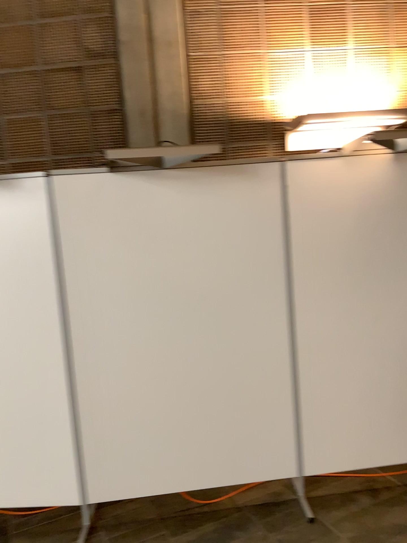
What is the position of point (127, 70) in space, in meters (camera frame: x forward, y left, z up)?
(2.58, 0.43, 1.12)

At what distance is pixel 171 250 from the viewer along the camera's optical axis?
2.42 m

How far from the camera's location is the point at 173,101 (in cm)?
258

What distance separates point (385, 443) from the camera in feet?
8.64

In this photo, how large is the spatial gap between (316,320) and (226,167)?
3.22 ft

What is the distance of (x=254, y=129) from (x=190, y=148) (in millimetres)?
667

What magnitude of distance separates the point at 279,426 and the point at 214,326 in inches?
27.6

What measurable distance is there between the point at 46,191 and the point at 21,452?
145 cm

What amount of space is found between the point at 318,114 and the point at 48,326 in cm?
184

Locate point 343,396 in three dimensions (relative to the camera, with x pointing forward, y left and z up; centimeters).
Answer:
(259, -81, -75)

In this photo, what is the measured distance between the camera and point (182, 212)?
94.6 inches

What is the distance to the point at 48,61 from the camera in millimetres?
2592

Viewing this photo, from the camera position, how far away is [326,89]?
105 inches

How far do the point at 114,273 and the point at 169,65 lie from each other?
4.00ft

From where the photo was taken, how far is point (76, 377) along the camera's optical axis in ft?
8.01

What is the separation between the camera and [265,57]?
2609 mm

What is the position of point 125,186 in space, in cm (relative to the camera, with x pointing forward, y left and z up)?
(237, 41, 41)

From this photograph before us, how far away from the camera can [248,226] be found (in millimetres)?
2445

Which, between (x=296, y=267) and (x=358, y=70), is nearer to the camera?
(x=296, y=267)

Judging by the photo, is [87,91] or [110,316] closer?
[110,316]

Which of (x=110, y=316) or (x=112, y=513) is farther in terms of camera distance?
(x=112, y=513)
